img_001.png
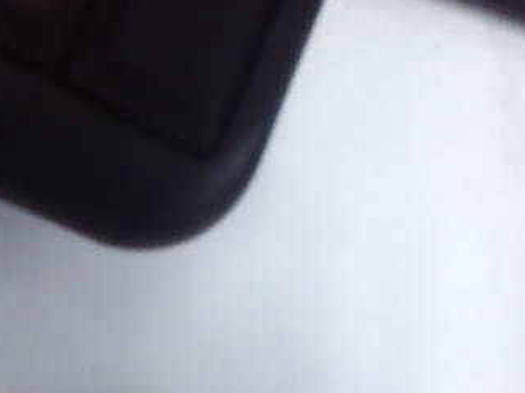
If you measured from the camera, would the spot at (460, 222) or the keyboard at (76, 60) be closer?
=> Weighing the spot at (460, 222) against the keyboard at (76, 60) for camera distance, the nearer is the keyboard at (76, 60).
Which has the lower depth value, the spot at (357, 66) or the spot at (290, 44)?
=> Comparing the spot at (357, 66) with the spot at (290, 44), the nearer to the camera is the spot at (290, 44).
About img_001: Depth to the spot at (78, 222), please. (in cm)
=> Seen from the camera, the spot at (78, 222) lies at a depth of 8.4 centimetres.
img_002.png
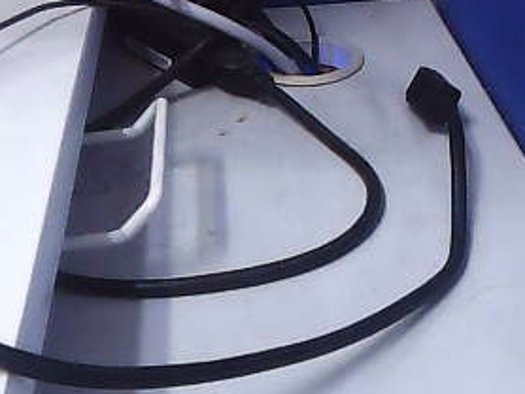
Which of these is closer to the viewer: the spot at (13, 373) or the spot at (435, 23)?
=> Comparing the spot at (13, 373) and the spot at (435, 23), the smaller distance from the camera belongs to the spot at (13, 373).
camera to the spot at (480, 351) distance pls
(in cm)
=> The image puts the spot at (480, 351) at a depth of 29.1 centimetres.
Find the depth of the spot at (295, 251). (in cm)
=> From the lens, the spot at (295, 251) is about 34.6 centimetres away.
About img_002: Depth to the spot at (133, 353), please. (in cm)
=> The camera is separated from the spot at (133, 353) by 29.6 centimetres.
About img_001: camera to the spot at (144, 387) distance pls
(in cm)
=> Seen from the camera, the spot at (144, 387) lies at a depth of 11.5 centimetres.
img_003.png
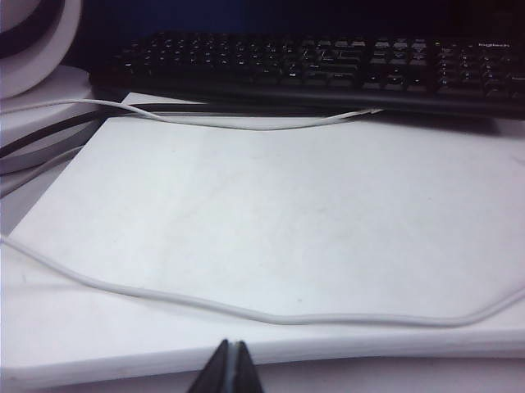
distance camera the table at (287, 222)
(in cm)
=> Along the camera's viewing axis, the table at (287, 222) is 23.7 centimetres out.
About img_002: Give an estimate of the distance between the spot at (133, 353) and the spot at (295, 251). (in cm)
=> The spot at (133, 353) and the spot at (295, 251) sit about 8.3 centimetres from each other.
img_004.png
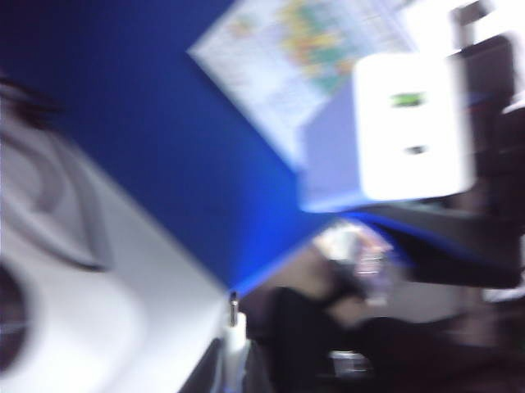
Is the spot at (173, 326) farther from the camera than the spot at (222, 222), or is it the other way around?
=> Comparing the spot at (222, 222) and the spot at (173, 326), the more distant object is the spot at (222, 222).
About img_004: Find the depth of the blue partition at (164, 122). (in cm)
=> From the lens, the blue partition at (164, 122) is about 54.9 centimetres away.
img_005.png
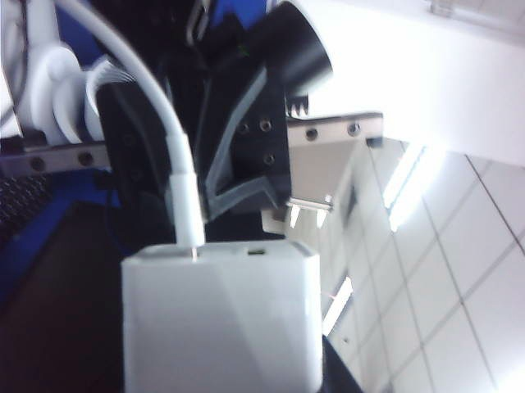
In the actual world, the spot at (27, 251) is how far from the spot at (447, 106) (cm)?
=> Taking depth into account, the spot at (27, 251) and the spot at (447, 106) are 166.4 centimetres apart.
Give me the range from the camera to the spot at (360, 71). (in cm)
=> The image puts the spot at (360, 71) at a depth of 158.6 centimetres.
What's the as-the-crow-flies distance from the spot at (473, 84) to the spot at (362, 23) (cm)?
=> Measured point to point, the spot at (473, 84) and the spot at (362, 23) are 56.8 centimetres apart.
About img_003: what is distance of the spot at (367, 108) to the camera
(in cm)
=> The distance from the camera to the spot at (367, 108) comes out to 34.4 centimetres.
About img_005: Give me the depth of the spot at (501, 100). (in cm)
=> Along the camera's viewing axis, the spot at (501, 100) is 166.5 centimetres out.
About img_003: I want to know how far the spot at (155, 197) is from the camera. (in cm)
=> The depth of the spot at (155, 197) is 25.7 centimetres.
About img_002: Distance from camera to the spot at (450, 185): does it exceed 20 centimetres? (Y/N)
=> Y
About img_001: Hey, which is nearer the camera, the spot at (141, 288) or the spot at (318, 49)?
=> Between the spot at (141, 288) and the spot at (318, 49), the one closer to the camera is the spot at (141, 288).
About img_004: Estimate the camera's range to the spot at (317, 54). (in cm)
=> The spot at (317, 54) appears at a camera distance of 45.6 centimetres.
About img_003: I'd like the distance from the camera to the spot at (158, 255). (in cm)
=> Measured from the camera, the spot at (158, 255) is 21.3 centimetres away.
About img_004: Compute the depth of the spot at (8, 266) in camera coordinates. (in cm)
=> In camera coordinates, the spot at (8, 266) has a depth of 33.4 centimetres.
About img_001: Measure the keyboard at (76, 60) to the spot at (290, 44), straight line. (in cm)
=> The keyboard at (76, 60) and the spot at (290, 44) are 2.7 centimetres apart.
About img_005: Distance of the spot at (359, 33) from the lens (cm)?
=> Relative to the camera, the spot at (359, 33) sits at a depth of 150.3 centimetres.
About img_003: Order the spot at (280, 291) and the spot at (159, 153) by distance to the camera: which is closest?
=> Out of the spot at (280, 291) and the spot at (159, 153), closest to the camera is the spot at (280, 291).
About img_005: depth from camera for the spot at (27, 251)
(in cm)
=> The distance from the camera to the spot at (27, 251) is 69.7 centimetres.
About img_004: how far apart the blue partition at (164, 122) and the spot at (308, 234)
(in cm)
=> Measured in 3D, the distance from the blue partition at (164, 122) to the spot at (308, 234) is 27.5 centimetres.
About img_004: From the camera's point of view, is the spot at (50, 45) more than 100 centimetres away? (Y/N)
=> N
